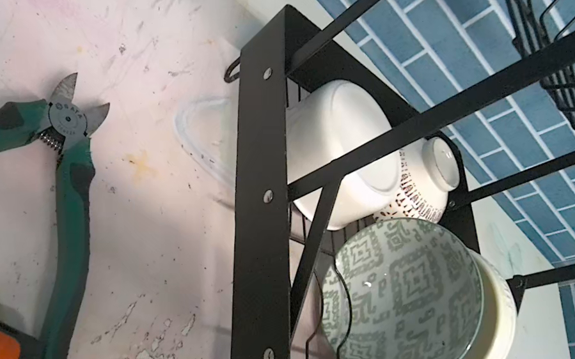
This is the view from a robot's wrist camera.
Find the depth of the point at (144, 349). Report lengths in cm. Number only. 23.9
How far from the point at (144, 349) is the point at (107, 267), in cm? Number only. 5.1
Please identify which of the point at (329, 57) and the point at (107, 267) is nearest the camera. point at (107, 267)
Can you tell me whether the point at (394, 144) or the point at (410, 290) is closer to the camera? point at (394, 144)
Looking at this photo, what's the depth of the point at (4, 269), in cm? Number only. 20.0
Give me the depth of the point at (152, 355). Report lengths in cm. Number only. 24.1
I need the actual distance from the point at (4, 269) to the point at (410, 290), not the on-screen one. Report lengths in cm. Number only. 30.1
